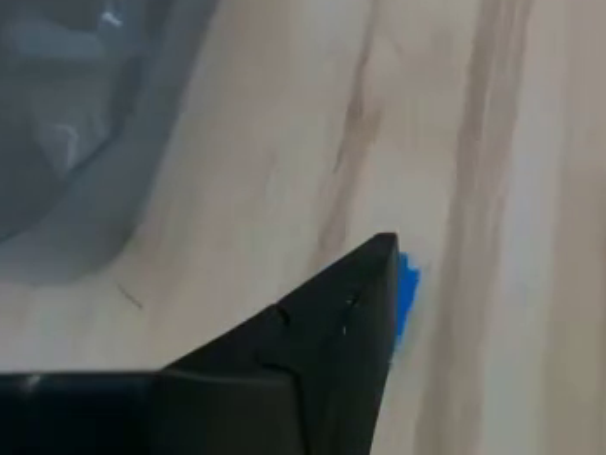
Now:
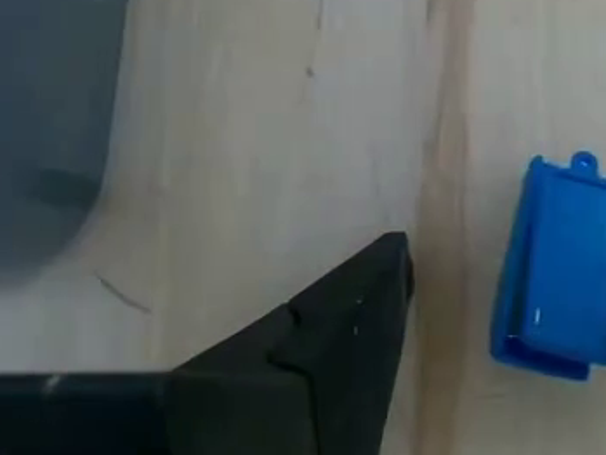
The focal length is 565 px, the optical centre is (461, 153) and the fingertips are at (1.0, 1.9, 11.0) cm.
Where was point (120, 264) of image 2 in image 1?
[135, 284]
